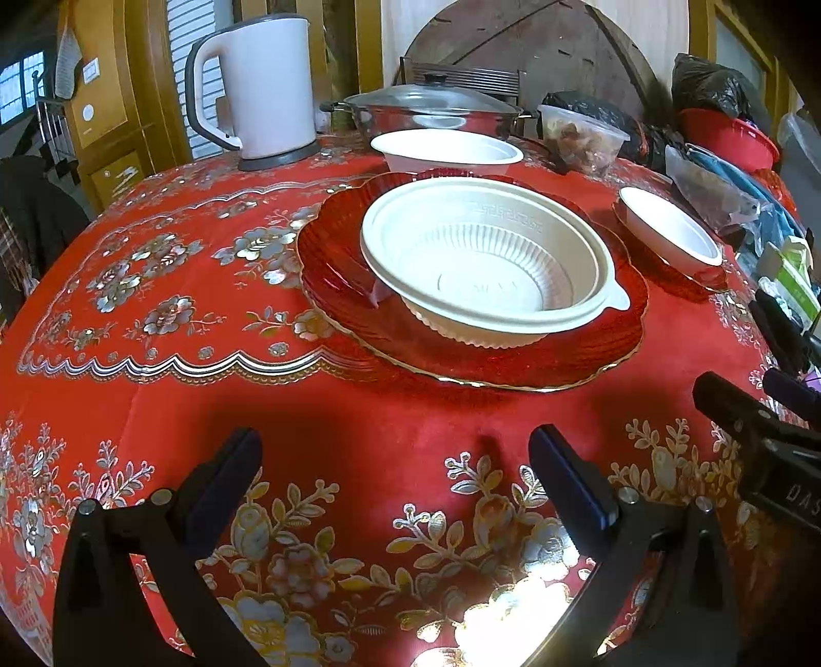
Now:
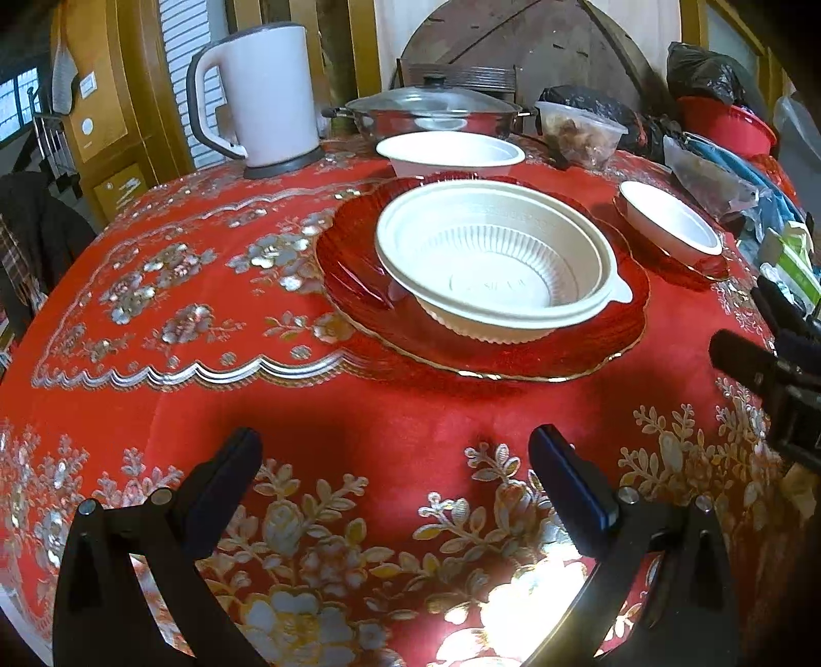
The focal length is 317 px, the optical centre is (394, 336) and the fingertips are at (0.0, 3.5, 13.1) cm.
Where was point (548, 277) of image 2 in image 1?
[542, 280]
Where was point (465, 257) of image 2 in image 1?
[455, 256]
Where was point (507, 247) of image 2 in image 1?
[500, 247]
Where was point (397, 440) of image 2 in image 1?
[374, 445]
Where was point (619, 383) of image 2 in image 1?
[612, 395]
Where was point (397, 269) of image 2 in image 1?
[382, 266]
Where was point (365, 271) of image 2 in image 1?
[349, 267]
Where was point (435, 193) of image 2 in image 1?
[428, 189]
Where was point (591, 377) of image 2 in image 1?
[583, 388]
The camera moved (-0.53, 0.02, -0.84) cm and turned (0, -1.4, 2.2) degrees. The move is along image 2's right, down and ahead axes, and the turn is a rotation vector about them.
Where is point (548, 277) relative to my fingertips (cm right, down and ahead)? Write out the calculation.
Same point in image 1: (542, 280)
Lens distortion: too large to triangulate
Depth ≈ 19.1 cm
Right of the camera ≈ 10.3 cm
Down from the camera ≈ -3.9 cm
Offset = (right, down, depth) − fingertips = (10.3, -3.9, 19.1) − (0.0, 3.5, 13.1) = (10.3, -7.4, 6.0) cm
Between the fingers? no
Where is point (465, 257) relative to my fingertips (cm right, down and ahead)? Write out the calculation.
Same point in image 1: (455, 256)
Lens distortion: small
With the camera's turn undone = (455, 256) rotated by (0, 1.4, -2.2) degrees = (460, 253)
Parallax in x = 460 − 465 = -5 px, too small to triangulate
Depth ≈ 20.7 cm
Right of the camera ≈ 4.8 cm
Down from the camera ≈ -5.4 cm
Offset = (right, down, depth) − fingertips = (4.8, -5.4, 20.7) − (0.0, 3.5, 13.1) = (4.8, -8.9, 7.6) cm
Between the fingers? no
